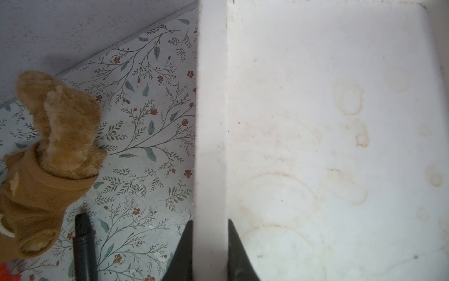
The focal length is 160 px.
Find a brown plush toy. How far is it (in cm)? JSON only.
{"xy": [52, 171], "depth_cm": 24.5}
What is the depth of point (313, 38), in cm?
11.6
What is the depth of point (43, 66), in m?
0.339
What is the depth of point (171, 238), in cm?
31.4
